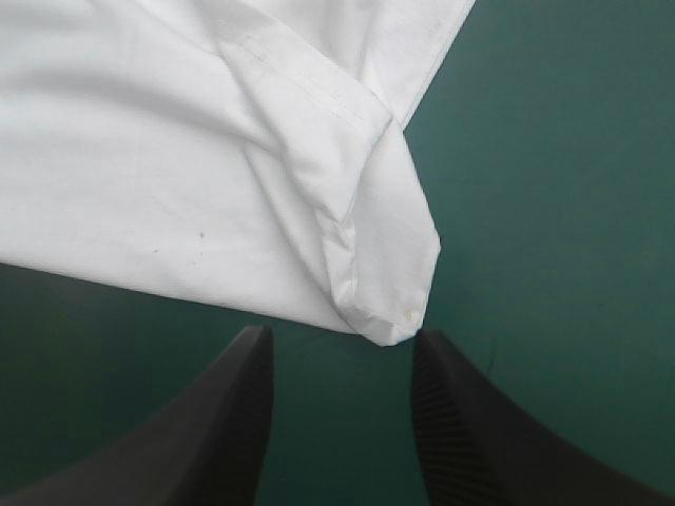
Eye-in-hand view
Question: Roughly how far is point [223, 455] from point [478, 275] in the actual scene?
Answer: 219 millimeters

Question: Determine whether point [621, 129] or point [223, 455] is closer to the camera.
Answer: Point [223, 455]

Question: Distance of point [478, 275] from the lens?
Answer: 276 millimeters

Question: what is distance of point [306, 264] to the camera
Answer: 285 millimeters

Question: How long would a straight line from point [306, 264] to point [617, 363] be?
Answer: 168 millimeters

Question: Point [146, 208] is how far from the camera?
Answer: 289 millimeters

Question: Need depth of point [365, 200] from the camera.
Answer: 280 millimeters

